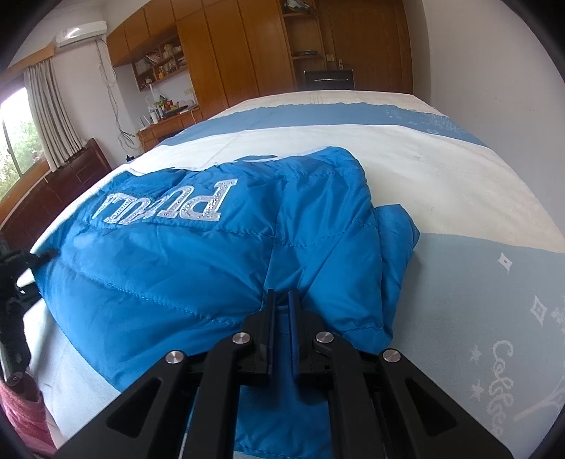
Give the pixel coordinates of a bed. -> (441, 183)
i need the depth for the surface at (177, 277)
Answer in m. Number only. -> 0.116
